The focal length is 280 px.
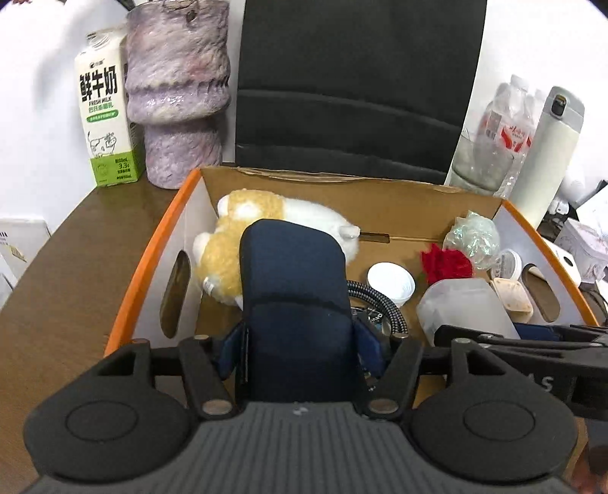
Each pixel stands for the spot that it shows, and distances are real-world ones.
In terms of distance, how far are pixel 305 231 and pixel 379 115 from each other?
180 mm

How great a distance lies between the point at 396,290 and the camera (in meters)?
0.215

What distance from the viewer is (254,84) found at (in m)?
0.254

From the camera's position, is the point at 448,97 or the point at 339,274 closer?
the point at 339,274

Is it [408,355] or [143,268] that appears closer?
[408,355]

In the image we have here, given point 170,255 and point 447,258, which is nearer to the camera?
point 170,255

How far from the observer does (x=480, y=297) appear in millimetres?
181

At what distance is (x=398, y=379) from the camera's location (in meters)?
0.072

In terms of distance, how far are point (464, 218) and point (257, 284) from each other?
0.725ft

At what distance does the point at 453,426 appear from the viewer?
47 mm

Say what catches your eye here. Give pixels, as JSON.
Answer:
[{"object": "white wall", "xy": [34, 114]}]

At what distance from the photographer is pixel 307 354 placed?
0.126m

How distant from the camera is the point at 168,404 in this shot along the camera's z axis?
0.056 meters

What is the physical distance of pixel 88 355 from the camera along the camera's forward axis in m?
0.160

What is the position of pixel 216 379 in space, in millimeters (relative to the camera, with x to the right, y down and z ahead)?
(-24, 35, 72)

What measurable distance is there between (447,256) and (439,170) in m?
0.136

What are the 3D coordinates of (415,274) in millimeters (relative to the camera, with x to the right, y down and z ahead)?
(107, 18, 253)

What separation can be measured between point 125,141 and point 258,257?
29.5 centimetres
